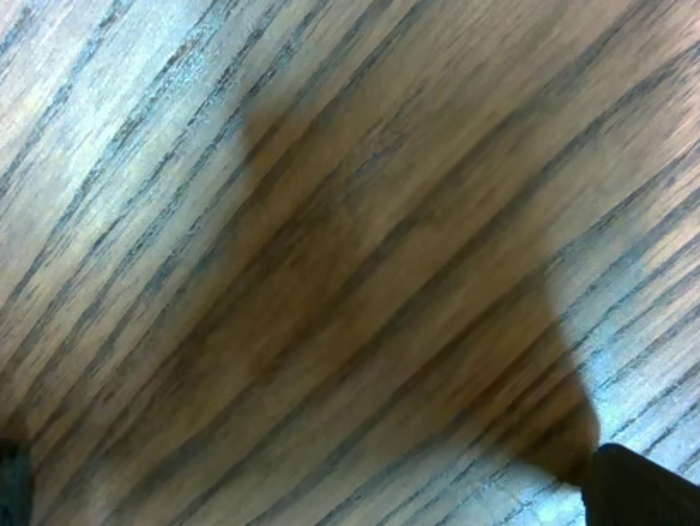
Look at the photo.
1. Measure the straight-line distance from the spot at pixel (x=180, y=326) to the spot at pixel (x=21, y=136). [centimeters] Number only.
3.7
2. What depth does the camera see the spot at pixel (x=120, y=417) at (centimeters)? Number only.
9.1
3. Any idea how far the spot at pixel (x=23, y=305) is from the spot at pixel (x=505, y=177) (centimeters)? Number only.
7.8
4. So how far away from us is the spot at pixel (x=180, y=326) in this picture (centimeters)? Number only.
8.8
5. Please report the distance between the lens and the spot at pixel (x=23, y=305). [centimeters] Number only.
8.5
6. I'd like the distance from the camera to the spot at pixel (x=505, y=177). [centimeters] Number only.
8.5
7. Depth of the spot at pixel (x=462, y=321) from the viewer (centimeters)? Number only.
9.0
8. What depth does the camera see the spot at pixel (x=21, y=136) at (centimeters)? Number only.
7.9
